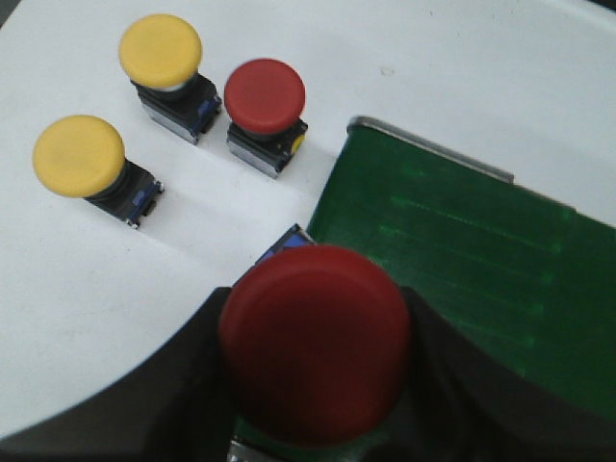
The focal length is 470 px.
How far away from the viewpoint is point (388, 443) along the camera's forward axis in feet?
0.387

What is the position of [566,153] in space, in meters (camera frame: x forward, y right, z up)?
(0.307, 0.166, 0.036)

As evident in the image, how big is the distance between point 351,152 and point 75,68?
0.190 m

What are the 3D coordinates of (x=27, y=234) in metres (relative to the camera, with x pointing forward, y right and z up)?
(0.270, -0.160, -0.014)

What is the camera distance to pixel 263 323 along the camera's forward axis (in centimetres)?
9.5

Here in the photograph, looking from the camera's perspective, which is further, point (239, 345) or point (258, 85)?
point (258, 85)

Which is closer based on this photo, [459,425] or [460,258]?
[459,425]

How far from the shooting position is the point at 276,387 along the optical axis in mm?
95

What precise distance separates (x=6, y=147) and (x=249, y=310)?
0.255m

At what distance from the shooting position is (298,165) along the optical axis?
29.1 centimetres

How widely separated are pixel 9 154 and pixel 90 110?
53mm

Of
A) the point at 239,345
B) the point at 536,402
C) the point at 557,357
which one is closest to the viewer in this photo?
the point at 536,402

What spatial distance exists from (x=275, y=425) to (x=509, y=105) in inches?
11.03

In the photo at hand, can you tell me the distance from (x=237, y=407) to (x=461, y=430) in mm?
48

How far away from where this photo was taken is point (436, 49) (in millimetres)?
319

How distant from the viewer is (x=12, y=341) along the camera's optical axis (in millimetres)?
257

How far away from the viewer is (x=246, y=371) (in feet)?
0.315

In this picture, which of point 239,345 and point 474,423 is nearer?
point 474,423

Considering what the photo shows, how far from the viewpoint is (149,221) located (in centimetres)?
27.5

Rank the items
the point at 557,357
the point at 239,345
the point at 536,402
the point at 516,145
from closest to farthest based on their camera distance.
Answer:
the point at 536,402 < the point at 239,345 < the point at 557,357 < the point at 516,145

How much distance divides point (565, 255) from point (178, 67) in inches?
7.77

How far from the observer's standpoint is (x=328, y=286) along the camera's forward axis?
96mm

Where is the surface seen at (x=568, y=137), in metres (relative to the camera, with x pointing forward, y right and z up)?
(0.310, 0.169, 0.047)
